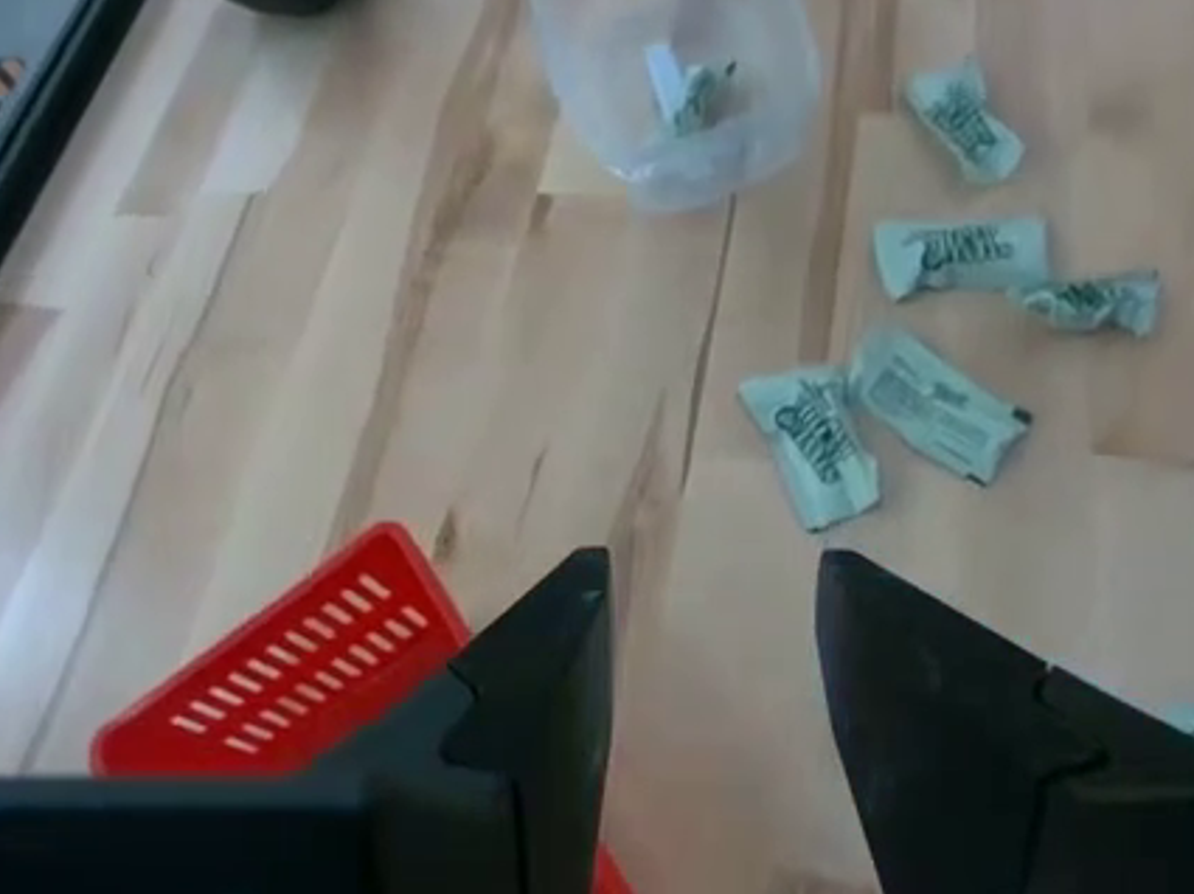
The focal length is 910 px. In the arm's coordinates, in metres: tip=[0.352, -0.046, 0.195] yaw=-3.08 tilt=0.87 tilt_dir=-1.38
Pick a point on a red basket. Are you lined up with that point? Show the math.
Red basket: at (355, 636)
Spot straight below the gripper: (770, 800)
Gap right in the image ≈ -0.129 m
Gap up in the image ≈ 0.051 m
Image right, in the arm's axes = (cos(yaw), sin(yaw)) = (cos(-3.08), sin(-3.08)) = (-0.998, -0.062)
Image up, in the arm's axes = (-sin(yaw), cos(yaw)) = (0.062, -0.998)
Move = gap right × image right + gap up × image up = -0.129 × (-0.998, -0.062) + 0.051 × (0.062, -0.998) = (0.132, -0.043) m
New position = tip + move = (0.352, -0.046) + (0.132, -0.043) = (0.484, -0.089) m
Distance to move = √(0.132² + (-0.043)²) = 0.139 m
Lined up (within 0.02 m)? 0.139 ≥ 0.02, so no
